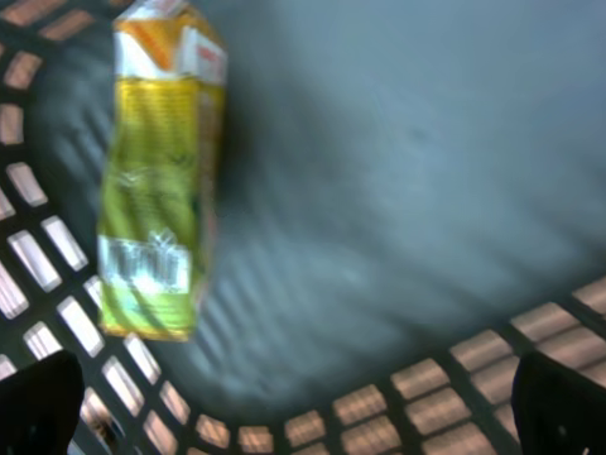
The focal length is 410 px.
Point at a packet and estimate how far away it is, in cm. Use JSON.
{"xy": [155, 216], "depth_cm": 16.5}
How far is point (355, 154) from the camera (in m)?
0.218
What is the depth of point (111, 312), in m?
0.173
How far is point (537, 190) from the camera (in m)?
0.225
